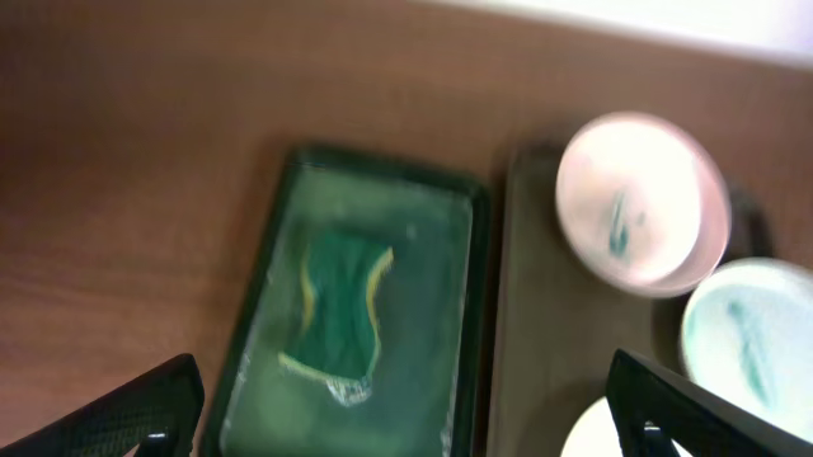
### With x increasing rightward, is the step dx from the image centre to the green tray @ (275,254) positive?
no

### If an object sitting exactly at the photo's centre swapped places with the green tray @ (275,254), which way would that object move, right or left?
left

